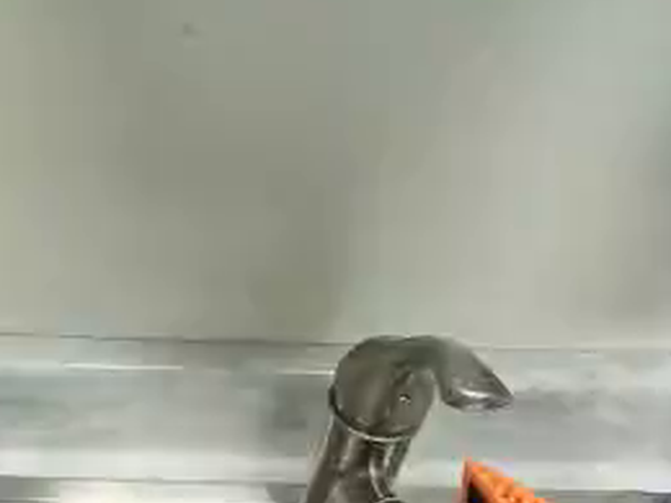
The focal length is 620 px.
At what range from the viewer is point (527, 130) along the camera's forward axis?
36.0 cm

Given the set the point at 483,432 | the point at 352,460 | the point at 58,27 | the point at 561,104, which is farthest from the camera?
the point at 483,432

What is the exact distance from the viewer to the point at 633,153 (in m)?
0.38

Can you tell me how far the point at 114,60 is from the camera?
0.30 meters

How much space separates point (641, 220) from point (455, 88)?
15.3 cm

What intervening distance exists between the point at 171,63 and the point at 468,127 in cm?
15.6

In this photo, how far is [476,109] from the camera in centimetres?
34.9

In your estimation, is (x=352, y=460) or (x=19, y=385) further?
(x=19, y=385)

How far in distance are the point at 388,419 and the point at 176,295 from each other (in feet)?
0.54

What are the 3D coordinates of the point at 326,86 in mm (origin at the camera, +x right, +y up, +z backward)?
(-7, 80, -325)

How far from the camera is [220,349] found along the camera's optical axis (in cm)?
41.6

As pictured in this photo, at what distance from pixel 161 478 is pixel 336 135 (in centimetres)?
27.2

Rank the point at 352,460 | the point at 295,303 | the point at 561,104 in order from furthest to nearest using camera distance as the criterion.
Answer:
the point at 295,303 → the point at 561,104 → the point at 352,460

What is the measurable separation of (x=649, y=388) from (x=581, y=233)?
0.475ft

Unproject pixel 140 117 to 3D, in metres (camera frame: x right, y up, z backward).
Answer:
(-0.100, 0.069, -0.316)

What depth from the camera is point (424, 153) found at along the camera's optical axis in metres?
0.36

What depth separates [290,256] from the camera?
385mm

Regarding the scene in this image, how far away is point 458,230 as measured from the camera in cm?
39.4

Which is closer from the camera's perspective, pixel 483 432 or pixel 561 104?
pixel 561 104

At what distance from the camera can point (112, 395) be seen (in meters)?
0.40

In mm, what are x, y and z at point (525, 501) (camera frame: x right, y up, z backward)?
(45, -61, -156)

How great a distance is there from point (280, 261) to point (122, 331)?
119mm

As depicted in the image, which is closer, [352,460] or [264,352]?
[352,460]
